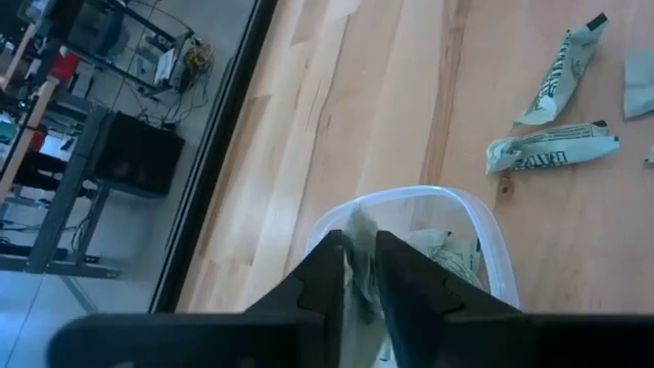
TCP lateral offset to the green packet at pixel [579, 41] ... Right 10.6 centimeters.
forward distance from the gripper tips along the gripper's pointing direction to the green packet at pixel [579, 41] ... 7.0 centimeters.
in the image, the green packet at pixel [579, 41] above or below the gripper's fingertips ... Above.
